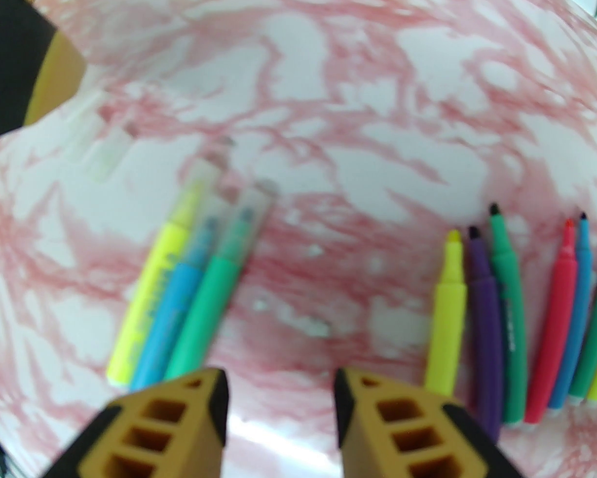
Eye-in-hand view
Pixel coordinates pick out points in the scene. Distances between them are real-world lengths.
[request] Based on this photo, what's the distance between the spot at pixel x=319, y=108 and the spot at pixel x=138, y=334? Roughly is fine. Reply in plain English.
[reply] It's about 0.15 m.
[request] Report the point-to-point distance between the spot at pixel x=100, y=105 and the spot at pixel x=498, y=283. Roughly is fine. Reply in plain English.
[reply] Approximately 0.27 m.
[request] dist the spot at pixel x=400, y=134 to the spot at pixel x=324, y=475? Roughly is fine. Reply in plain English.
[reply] Estimated: 0.19 m.
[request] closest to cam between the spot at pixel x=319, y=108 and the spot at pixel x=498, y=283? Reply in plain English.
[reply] Should be the spot at pixel x=498, y=283.
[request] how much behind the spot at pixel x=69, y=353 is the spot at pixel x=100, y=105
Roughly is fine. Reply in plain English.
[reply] Around 0.03 m, I think.
